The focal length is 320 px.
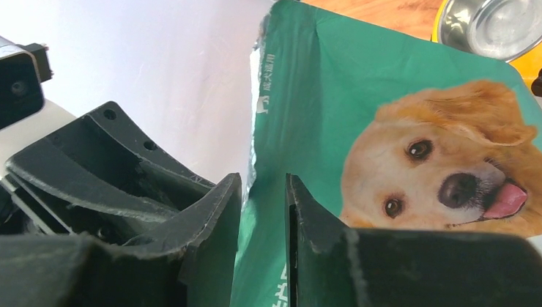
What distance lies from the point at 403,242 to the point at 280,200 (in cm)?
13.0

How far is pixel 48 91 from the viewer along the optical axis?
658mm

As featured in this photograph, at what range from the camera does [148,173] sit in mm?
189

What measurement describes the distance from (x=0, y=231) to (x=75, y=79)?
56.6cm

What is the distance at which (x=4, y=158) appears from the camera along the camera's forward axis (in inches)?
6.71

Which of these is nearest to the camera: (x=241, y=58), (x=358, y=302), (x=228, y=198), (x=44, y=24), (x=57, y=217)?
(x=358, y=302)

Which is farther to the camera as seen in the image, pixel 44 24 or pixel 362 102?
pixel 44 24

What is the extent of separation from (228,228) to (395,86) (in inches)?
4.23

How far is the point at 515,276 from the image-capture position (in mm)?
31

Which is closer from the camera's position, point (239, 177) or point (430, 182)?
point (239, 177)

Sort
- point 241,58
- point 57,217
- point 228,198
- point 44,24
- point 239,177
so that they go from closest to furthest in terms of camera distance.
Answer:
point 228,198 → point 239,177 → point 57,217 → point 44,24 → point 241,58

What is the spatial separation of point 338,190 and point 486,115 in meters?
0.086

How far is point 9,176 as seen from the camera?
0.539ft

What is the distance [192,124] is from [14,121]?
0.638 m

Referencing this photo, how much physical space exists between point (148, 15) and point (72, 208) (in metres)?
0.677

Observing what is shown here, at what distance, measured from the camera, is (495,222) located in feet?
0.604

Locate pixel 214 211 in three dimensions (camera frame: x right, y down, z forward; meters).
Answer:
(-0.017, 0.018, 0.097)

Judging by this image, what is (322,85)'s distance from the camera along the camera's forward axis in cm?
16.0

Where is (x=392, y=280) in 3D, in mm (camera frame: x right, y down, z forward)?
(12, 12, 31)

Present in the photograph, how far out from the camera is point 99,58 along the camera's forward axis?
690mm

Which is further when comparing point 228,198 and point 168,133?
point 168,133

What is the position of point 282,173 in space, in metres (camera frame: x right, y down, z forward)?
(0.006, 0.010, 0.160)

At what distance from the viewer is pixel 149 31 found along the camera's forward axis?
28.63 inches
